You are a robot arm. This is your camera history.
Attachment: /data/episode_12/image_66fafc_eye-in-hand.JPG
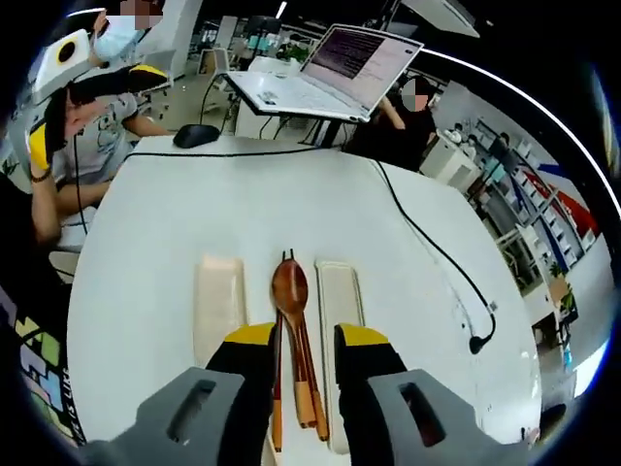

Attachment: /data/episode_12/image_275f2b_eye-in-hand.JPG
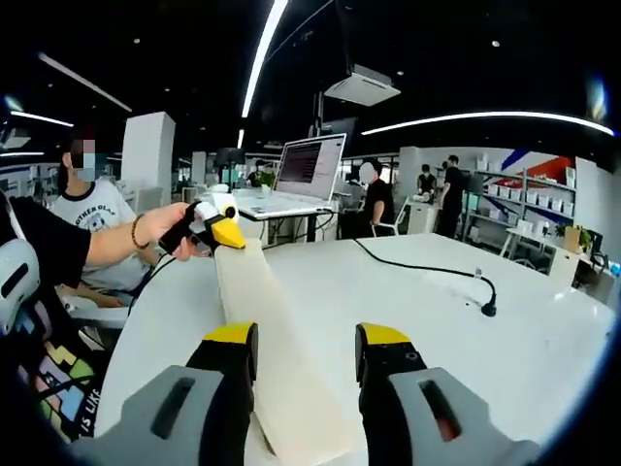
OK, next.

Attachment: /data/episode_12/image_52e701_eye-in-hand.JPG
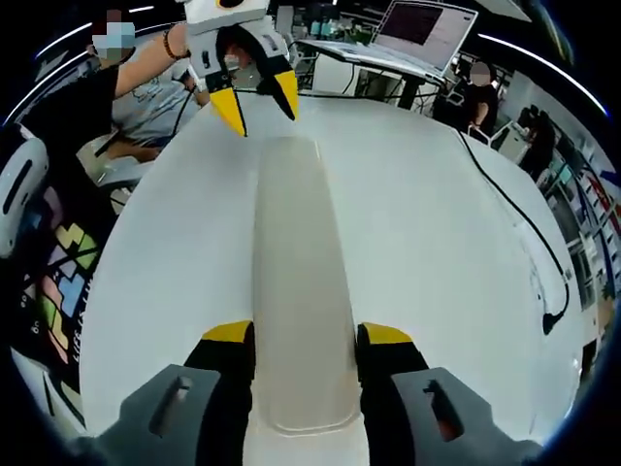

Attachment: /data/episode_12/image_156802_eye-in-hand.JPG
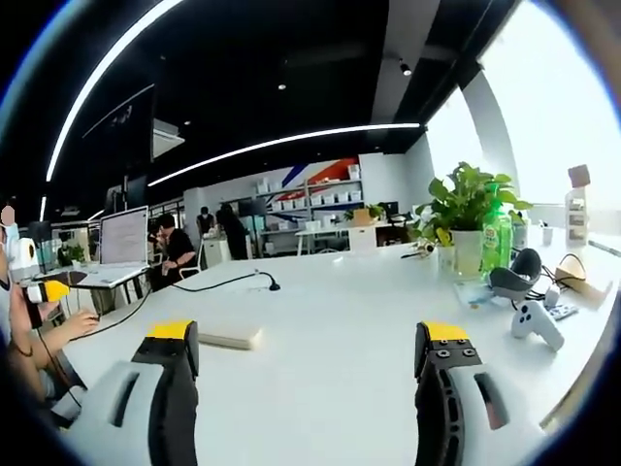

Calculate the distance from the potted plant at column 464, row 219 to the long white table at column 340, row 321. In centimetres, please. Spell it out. fifty-one centimetres
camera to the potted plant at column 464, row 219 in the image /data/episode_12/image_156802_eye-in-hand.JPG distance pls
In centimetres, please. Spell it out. fifty-two centimetres
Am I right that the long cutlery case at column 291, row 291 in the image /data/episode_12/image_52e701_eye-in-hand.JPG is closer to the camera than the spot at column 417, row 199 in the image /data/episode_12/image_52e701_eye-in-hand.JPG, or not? yes
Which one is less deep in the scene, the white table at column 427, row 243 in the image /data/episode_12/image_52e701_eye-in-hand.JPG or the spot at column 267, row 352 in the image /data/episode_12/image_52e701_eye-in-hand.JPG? the spot at column 267, row 352 in the image /data/episode_12/image_52e701_eye-in-hand.JPG
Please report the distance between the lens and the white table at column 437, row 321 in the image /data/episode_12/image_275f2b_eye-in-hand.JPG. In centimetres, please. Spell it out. twenty-six centimetres
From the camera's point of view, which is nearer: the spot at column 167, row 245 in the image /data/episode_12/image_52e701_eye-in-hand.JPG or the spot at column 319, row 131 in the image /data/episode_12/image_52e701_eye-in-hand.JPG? the spot at column 167, row 245 in the image /data/episode_12/image_52e701_eye-in-hand.JPG
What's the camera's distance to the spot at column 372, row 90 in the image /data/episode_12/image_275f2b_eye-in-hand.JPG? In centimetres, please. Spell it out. two hundred fifty centimetres
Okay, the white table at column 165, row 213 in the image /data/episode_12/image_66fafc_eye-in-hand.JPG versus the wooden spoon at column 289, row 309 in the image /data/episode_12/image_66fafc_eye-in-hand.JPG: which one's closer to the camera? the wooden spoon
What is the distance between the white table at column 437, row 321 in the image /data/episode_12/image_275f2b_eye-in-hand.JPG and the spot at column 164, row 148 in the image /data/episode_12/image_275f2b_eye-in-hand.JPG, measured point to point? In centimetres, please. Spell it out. four hundred ninety-seven centimetres
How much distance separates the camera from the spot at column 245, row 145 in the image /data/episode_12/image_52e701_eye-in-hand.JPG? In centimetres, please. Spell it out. twenty-three centimetres
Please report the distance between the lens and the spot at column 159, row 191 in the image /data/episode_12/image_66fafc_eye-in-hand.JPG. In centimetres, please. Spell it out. twenty-four centimetres
